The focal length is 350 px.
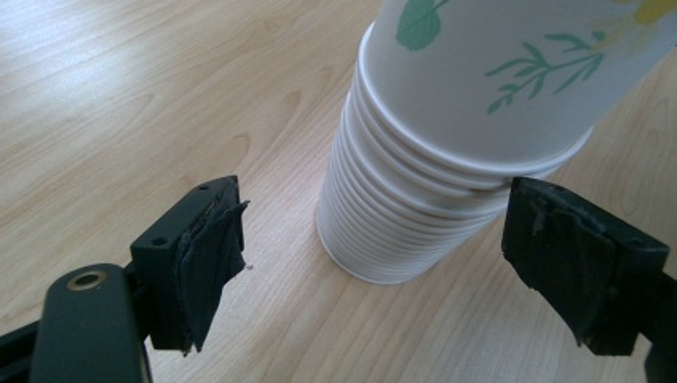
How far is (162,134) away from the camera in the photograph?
202mm

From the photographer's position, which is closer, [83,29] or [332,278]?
[332,278]

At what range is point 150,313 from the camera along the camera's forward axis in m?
0.068

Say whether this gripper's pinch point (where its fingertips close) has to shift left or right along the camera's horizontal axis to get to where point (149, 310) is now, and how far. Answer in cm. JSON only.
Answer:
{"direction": "left", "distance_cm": 4.7}

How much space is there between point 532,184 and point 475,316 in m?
0.120

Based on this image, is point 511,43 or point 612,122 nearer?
point 511,43

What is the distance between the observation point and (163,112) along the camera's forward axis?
8.26 inches

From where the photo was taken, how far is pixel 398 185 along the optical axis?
10.2 centimetres

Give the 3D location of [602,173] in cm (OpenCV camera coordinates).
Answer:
(19.0, -1.3, 24.7)

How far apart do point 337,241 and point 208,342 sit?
7.3 centimetres

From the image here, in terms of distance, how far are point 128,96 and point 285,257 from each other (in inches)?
5.56

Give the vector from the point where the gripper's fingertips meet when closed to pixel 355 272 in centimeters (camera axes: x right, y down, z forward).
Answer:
(-0.1, 3.3, 6.2)

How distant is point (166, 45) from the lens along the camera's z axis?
9.34 inches

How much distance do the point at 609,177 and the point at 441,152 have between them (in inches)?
9.00

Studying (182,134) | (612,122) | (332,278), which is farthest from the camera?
(612,122)

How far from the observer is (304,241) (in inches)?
7.28

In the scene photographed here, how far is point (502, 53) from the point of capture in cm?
7.4

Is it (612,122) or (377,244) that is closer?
(377,244)

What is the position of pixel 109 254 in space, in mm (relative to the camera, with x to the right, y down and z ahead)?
(-110, 30, 165)

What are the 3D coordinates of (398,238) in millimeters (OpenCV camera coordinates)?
(21, 17, 124)

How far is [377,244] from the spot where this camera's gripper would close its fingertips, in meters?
0.028

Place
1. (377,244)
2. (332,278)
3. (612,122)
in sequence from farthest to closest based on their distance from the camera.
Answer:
(612,122) → (332,278) → (377,244)

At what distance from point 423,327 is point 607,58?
141 millimetres

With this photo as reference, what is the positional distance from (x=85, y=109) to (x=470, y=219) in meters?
0.220

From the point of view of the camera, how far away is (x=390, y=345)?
167mm

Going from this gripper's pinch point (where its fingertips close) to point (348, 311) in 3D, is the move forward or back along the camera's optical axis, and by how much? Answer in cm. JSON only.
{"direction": "forward", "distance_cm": 5.8}

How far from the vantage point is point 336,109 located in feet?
0.767
